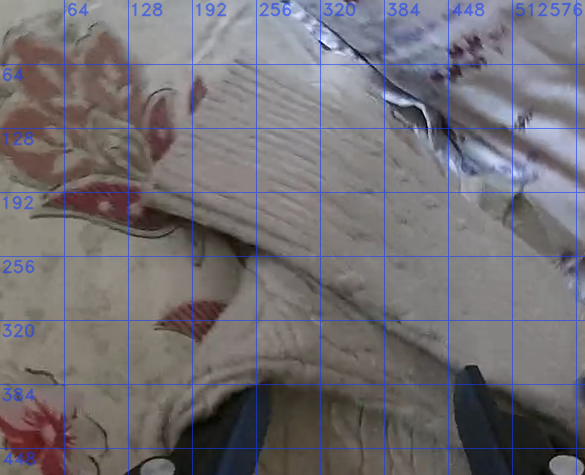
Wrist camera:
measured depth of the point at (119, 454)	0.098 m
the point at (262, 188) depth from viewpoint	0.157 m
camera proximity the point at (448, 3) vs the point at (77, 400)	the point at (77, 400)
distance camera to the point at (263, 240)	0.147 m
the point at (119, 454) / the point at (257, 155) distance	0.107 m
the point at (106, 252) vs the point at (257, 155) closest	the point at (106, 252)
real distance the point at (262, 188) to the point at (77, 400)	0.091 m
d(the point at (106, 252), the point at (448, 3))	0.196 m
